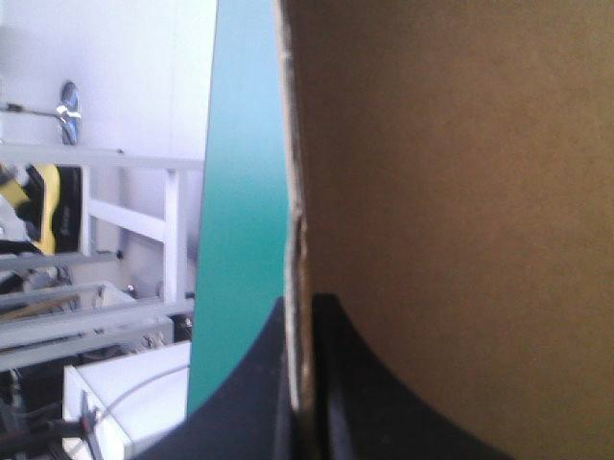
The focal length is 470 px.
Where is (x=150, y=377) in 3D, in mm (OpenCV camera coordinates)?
(-440, 492, 1375)

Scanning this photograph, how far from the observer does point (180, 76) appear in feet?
6.33

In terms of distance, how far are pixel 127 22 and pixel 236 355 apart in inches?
88.34

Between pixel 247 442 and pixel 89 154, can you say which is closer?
pixel 247 442

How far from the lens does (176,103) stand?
6.434 feet

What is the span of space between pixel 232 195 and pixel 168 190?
1.33m

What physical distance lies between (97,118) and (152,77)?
67.0cm

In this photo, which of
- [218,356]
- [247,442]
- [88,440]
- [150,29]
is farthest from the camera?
[150,29]

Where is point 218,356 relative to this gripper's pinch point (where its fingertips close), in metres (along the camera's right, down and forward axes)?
(-0.090, 0.126, 0.378)

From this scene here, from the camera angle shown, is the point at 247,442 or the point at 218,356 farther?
the point at 218,356

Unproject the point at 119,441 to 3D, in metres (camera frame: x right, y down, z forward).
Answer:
(-0.436, 0.559, 1.137)

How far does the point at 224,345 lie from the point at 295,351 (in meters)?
0.42

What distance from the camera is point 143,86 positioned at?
2178 mm

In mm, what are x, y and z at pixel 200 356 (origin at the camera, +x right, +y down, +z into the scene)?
(-112, 165, 522)

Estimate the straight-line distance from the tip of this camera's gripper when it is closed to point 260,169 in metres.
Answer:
0.33

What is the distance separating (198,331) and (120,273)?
1958 millimetres

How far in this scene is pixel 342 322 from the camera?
0.327 feet

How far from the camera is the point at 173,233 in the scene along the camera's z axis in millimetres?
1733

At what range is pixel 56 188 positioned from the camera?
102.11 inches

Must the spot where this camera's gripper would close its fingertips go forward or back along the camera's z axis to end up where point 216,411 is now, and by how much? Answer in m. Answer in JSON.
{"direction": "back", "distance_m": 0.050}

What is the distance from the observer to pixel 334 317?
102mm

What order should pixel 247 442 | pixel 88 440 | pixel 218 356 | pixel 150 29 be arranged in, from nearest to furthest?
pixel 247 442
pixel 218 356
pixel 88 440
pixel 150 29

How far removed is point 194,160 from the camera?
1683mm

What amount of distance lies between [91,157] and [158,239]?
1.383 feet

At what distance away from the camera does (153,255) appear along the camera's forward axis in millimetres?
2053

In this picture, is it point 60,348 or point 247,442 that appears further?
point 60,348

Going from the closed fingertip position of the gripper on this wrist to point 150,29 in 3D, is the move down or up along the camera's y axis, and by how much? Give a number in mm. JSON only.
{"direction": "up", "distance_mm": 820}
